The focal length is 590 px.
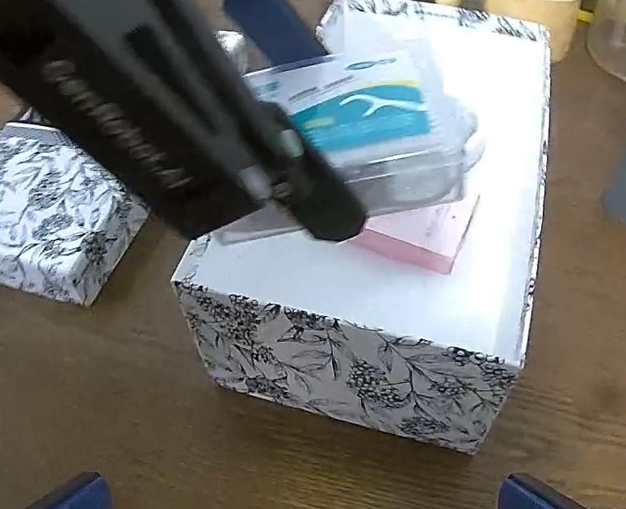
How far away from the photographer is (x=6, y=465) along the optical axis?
316 mm

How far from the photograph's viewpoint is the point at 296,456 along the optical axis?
315 mm

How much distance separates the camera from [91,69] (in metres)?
0.08

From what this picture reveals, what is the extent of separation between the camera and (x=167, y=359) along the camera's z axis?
358mm

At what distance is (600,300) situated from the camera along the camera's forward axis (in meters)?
0.37

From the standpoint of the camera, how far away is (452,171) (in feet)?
0.54

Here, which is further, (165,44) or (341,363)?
(341,363)

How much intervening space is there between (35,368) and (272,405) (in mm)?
162

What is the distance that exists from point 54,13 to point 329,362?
220 millimetres

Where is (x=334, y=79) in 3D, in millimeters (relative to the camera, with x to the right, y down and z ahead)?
(7, -55, 183)

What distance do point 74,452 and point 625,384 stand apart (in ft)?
1.12

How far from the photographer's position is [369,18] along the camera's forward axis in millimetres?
434

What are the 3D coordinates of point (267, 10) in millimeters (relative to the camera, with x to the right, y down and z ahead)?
(-14, -78, 178)

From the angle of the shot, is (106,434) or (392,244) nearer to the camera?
(106,434)

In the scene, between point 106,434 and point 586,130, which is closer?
point 106,434

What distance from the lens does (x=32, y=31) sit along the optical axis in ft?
0.24

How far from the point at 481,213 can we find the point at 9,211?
338 mm

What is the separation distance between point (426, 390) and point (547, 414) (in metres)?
0.11

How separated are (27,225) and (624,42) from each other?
21.64 inches

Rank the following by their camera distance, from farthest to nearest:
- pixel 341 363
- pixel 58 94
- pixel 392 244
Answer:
pixel 392 244, pixel 341 363, pixel 58 94

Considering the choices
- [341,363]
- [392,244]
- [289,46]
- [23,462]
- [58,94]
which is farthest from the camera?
[392,244]

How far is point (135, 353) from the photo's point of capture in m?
0.36

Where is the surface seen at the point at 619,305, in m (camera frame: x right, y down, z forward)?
(0.206, 0.029, 0.364)
